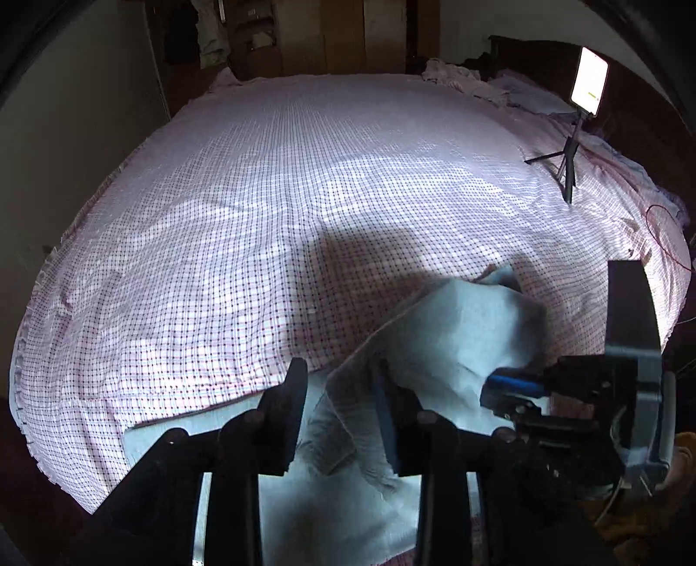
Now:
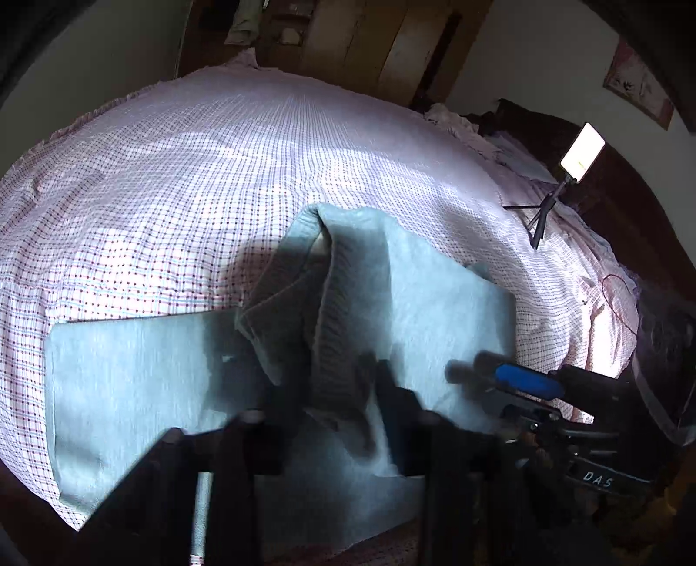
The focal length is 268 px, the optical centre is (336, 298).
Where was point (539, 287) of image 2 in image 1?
[579, 254]
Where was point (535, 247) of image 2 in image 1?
[569, 200]
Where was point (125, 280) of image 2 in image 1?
[167, 385]
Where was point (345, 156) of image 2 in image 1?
[342, 170]
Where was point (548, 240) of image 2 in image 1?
[581, 184]
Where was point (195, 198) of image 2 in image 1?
[204, 282]
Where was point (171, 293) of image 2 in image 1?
[207, 388]
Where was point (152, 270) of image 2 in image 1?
[186, 371]
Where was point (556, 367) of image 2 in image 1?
[602, 348]
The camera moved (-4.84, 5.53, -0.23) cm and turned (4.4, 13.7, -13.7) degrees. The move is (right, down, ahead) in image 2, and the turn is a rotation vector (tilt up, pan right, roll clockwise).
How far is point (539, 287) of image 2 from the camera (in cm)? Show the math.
Match in image 1: (579, 254)
Lens distortion: too large to triangulate
Depth ≈ 34.1 cm
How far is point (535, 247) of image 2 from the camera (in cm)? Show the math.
Match in image 1: (569, 200)
Lens distortion: too large to triangulate
Depth ≈ 47.1 cm
